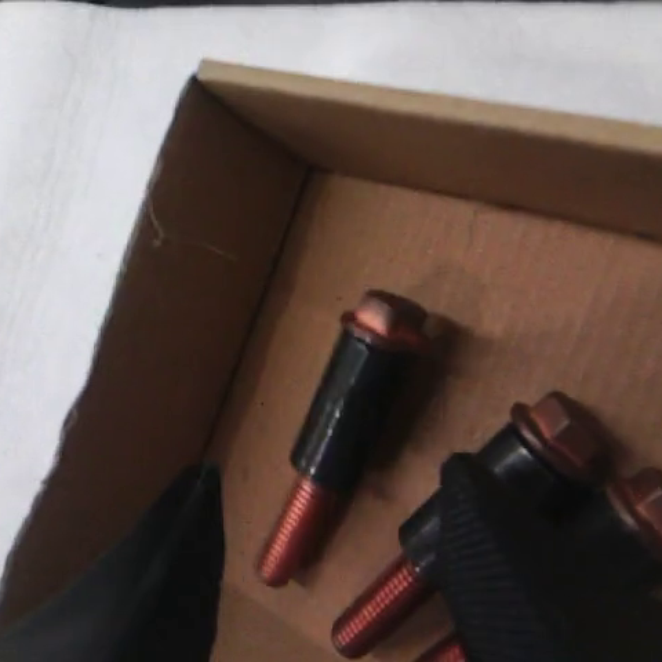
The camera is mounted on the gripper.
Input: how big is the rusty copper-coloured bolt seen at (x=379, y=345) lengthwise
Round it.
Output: 7 cm.
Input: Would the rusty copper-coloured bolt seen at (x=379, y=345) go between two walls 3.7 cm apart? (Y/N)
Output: Y.
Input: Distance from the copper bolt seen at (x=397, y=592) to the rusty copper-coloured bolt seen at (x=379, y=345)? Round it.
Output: 5 cm.
